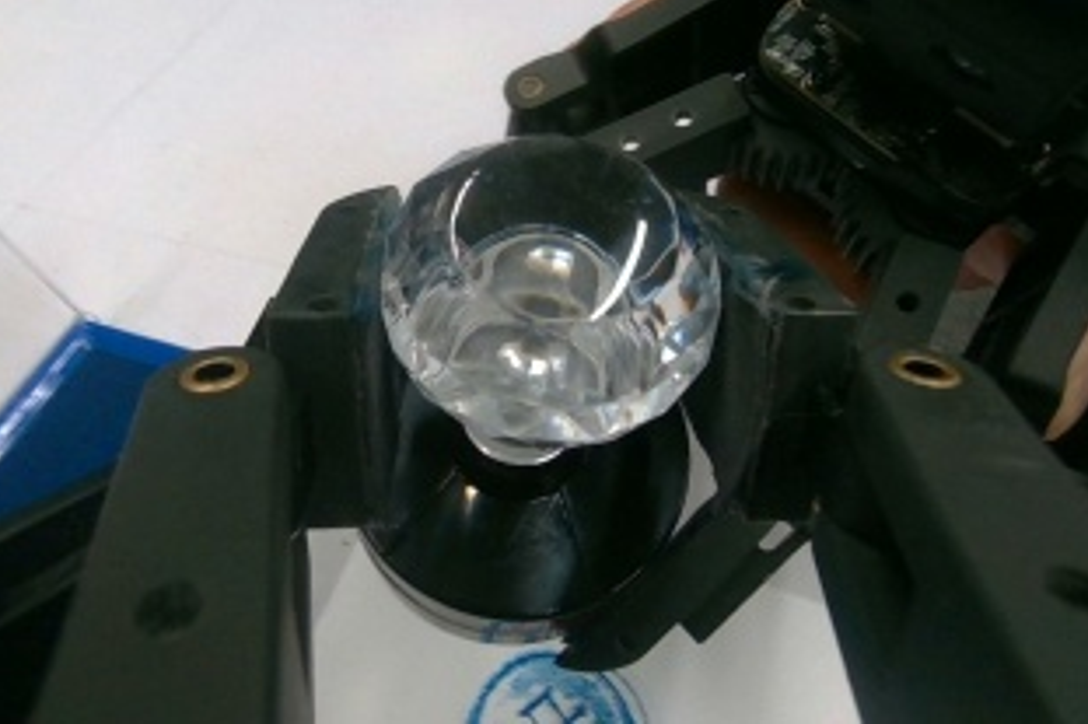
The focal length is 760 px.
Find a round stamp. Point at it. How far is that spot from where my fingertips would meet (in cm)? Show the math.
Where the fingertips would meet: at (528, 272), depth ≈ 10.8 cm
Round stamp: at (537, 694), depth ≈ 19.1 cm
Forward = object depth - fingertip depth = 19.1 - 10.8 = 8.3 cm
Right of the fingertips ≈ 0.6 cm
Down from the fingertips ≈ 10.3 cm
Total distance = √(forward² + right² + down²) = √(8.3² + 0.6² + 10.3²) = 13.2 cm
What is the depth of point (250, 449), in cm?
6.6
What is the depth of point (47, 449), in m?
0.216
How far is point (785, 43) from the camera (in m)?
0.129
